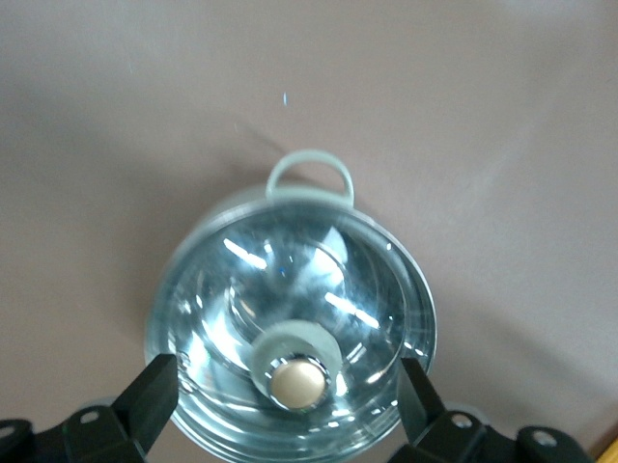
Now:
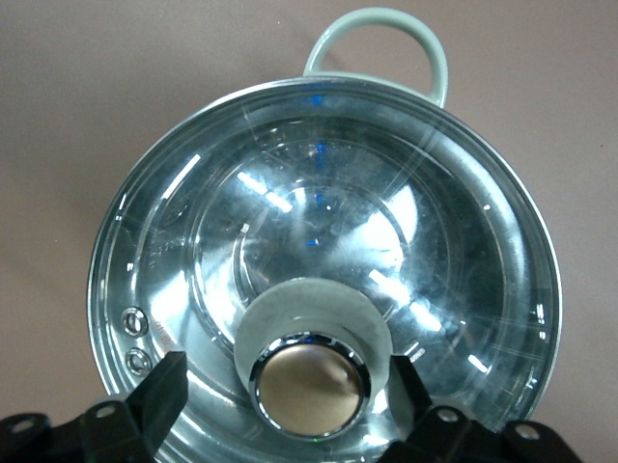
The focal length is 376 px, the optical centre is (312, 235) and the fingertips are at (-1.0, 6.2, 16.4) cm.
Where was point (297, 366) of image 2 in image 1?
[289, 374]
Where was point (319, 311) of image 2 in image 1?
[295, 341]
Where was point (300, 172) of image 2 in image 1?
[267, 235]
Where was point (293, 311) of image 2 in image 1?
[280, 343]
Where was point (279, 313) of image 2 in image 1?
[274, 345]
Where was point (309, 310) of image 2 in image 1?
[289, 341]
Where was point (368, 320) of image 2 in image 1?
[323, 341]
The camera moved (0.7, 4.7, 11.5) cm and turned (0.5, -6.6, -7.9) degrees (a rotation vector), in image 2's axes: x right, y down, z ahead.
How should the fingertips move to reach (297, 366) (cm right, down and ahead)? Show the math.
In image 1: (289, 374)
Lens distortion: small, but the parallax is too slight for a reliable depth
Estimated depth ≈ 13.9 cm
Right of the camera = (x - centre x) * depth / focal length = (297 - 312) * 13.9 / 376 = -0.6 cm
Down from the camera = (y - centre y) * depth / focal length = (366 - 235) * 13.9 / 376 = 4.8 cm
From the fingertips = (right, down, depth) - fingertips = (-0.6, 4.8, 13.9) - (-1.0, 6.2, 16.4) = (0.4, -1.4, -2.5) cm
Would closing now pinch that exact spot? maybe
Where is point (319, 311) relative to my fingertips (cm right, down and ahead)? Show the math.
In image 1: (295, 341)
Lens distortion: small
Corrected for the turn = (295, 341) rotated by (-0.5, 6.6, 7.9) degrees = (324, 344)
Shift in y = 344 - 311 = 33 px
Pixels from centre = 344 - 235 = 109 px
Depth = (focal length * move down - pixels from centre * move ahead) / shift = (376 * 4.7 - 109 * 11.5) / 33 = (1767.2 - 1253.5) / 33 = 513.7 / 33 = 15.6 cm
Right of the camera = (x - centre x) * depth / focal length = (319 - 312) * 15.6 / 376 = 0.3 cm
Down from the camera = (y - centre y) * depth / focal length = (311 - 235) * 15.6 / 376 = 3.2 cm
From the fingertips = (right, down, depth) - fingertips = (0.3, 3.2, 15.6) - (-1.0, 6.2, 16.4) = (1.3, -3.0, -0.8) cm
Would closing now pinch that exact spot? no
